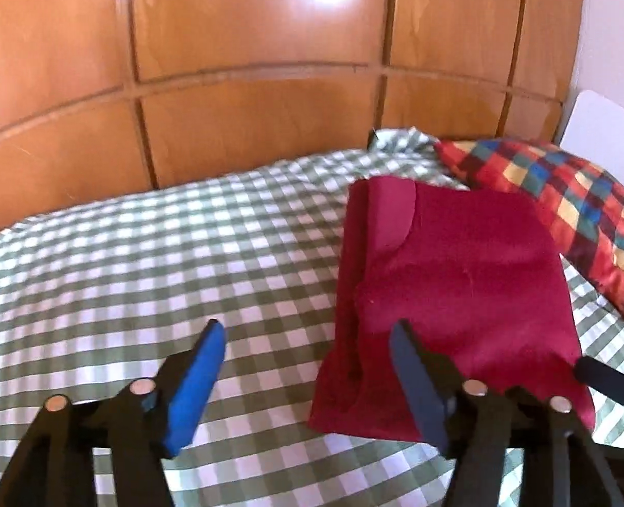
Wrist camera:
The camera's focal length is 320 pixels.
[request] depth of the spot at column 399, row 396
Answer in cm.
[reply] ~15.8 cm
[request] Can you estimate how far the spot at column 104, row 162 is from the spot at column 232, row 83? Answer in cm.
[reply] ~22.3 cm
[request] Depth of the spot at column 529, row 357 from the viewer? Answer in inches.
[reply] ~6.9 in
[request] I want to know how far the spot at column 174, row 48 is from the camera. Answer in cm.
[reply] ~32.4 cm
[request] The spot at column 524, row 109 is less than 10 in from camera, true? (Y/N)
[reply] N
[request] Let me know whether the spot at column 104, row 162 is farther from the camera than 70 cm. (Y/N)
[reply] N
